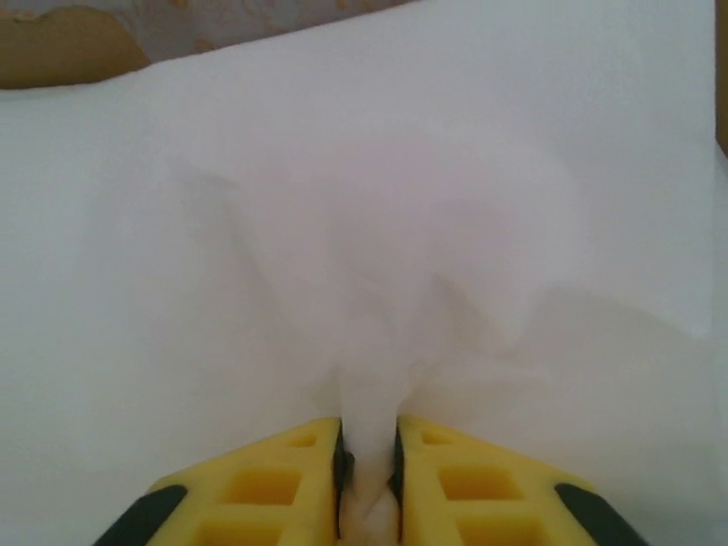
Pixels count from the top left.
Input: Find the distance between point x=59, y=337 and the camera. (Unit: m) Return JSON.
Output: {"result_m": 0.10}
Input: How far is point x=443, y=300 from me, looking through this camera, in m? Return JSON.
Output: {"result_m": 0.10}
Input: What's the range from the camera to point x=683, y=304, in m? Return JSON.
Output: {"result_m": 0.09}
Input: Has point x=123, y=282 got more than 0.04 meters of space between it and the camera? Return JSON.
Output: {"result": true}
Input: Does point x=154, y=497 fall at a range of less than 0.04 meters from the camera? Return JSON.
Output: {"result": false}
